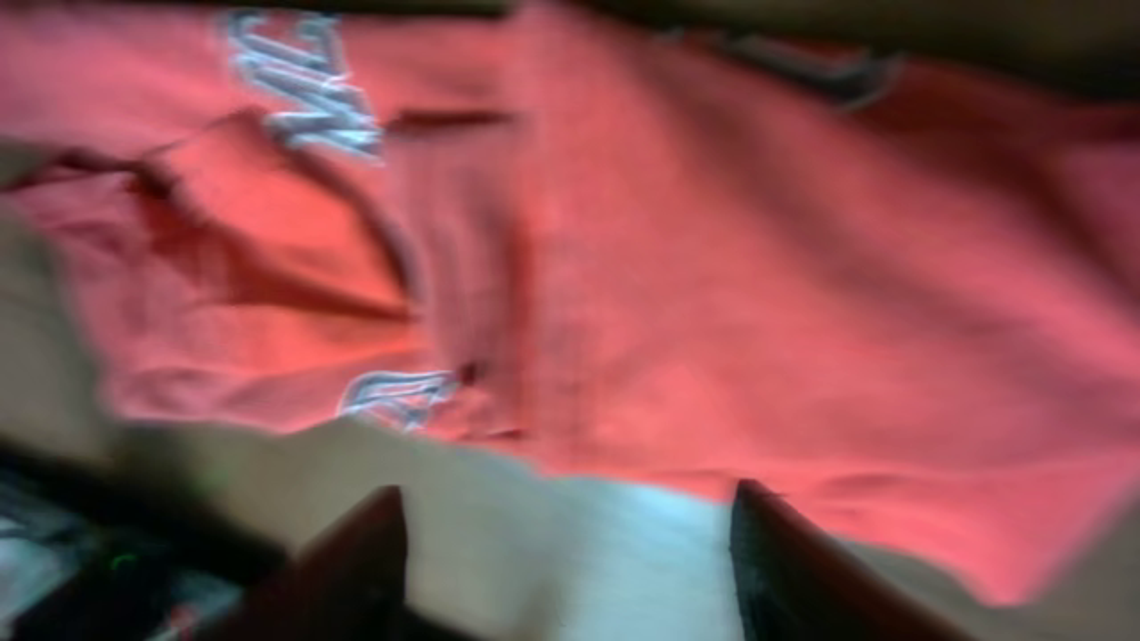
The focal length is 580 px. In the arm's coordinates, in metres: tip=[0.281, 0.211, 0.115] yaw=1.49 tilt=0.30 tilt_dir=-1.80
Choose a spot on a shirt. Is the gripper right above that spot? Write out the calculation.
Shirt: pixel (749, 250)
Spot straight below the gripper: (658, 318)
Error right in the image ≈ 0.025 m
Error up in the image ≈ 0.024 m
Image right, in the arm's axes = (cos(yaw), sin(yaw)) = (cos(1.49), sin(1.49)) = (0.081, 0.997)
Image up, in the arm's axes = (-sin(yaw), cos(yaw)) = (-0.997, 0.081)
Move = error right × image right + error up × image up = 0.025 × (0.081, 0.997) + 0.024 × (-0.997, 0.081) = (-0.022, 0.027) m
Target = tip + move = (0.281, 0.211) + (-0.022, 0.027) = (0.259, 0.238) m
Distance to move = √((-0.022)² + 0.027²) = 0.035 m
Lined up (within 0.02 m)? 0.035 ≥ 0.02, so no
